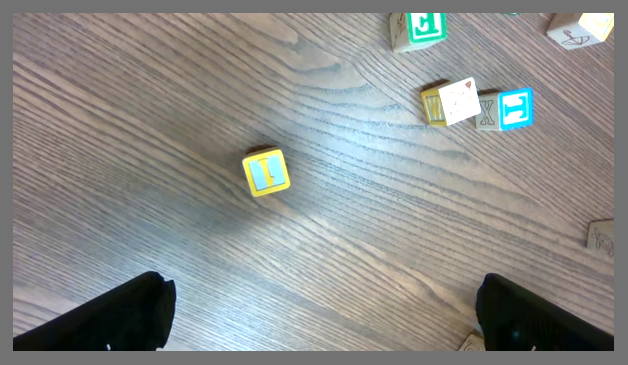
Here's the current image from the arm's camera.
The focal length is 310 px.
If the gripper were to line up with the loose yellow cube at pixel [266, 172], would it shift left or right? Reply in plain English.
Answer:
I'm going with left.
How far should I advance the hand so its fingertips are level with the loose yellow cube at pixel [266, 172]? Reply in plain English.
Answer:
135 millimetres ahead.
